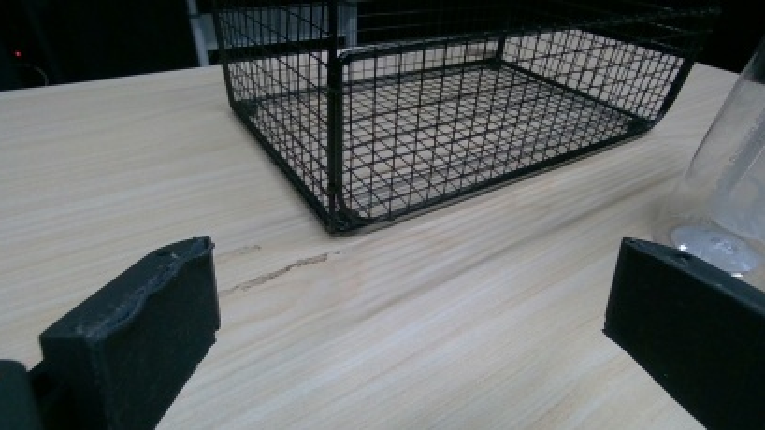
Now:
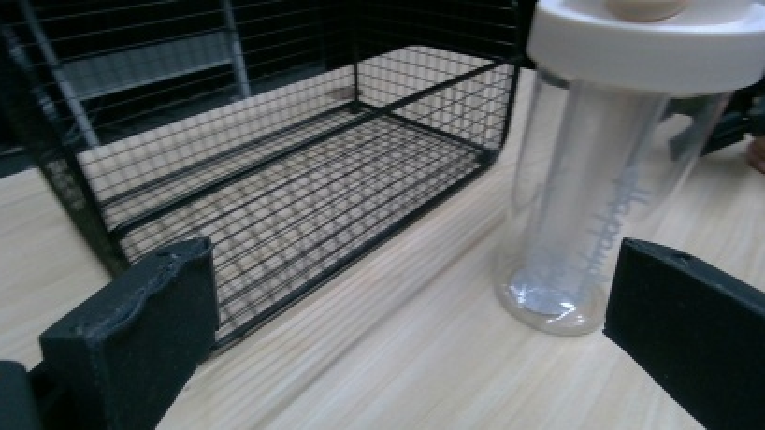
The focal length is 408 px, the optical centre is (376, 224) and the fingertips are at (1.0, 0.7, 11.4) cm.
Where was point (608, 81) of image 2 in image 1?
out of view
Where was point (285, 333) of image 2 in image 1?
[430, 229]
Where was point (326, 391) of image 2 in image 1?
[474, 284]
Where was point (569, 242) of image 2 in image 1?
out of view
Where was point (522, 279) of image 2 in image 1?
[686, 235]
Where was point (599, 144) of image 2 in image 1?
out of view
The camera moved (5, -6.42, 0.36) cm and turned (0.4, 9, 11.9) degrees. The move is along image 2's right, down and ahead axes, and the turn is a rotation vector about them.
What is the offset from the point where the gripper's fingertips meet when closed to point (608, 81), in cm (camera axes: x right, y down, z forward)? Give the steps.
Same point in image 1: out of view, so can't triangulate
Estimated depth ≈ 14.4 cm
Right of the camera = (x - centre x) × depth / focal length = (608 - 376) × 14.4 / 408 = 8.2 cm
Down from the camera = (y - centre y) × depth / focal length = (81 - 224) × 14.4 / 408 = -5.0 cm
From the fingertips = (right, down, depth) - fingertips = (8.2, -5.0, 14.4) - (1.0, 0.7, 11.4) = (7.2, -5.7, 3.0) cm
If I closed now, would that point be between the fingertips? no
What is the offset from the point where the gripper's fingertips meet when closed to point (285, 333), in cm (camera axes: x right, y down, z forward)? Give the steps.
Same point in image 1: (430, 229)
Lens distortion: small
Corrected for the turn = (430, 229) rotated by (-0.4, -9, -11.9) degrees = (366, 227)
Disparity in y = 227 - 333 = -106 px
Pixels from centre = 227 - 224 = 3 px
Depth = (focal length × move down - pixels from centre × move ahead) / disparity = (408 × (-6.42) - 3 × 0.36) / (-106) = (-2619.36 - 1.08) / (-106) = -2620.44 / (-106) = 24.7 cm
Right of the camera = (x - centre x) × depth / focal length = (285 - 376) × 24.7 / 408 = -5.5 cm
Down from the camera = (y - centre y) × depth / focal length = (333 - 224) × 24.7 / 408 = 6.6 cm
From the fingertips = (right, down, depth) - fingertips = (-5.5, 6.6, 24.7) - (1.0, 0.7, 11.4) = (-6.5, 5.9, 13.3) cm
If I closed now, would that point be between the fingertips? no
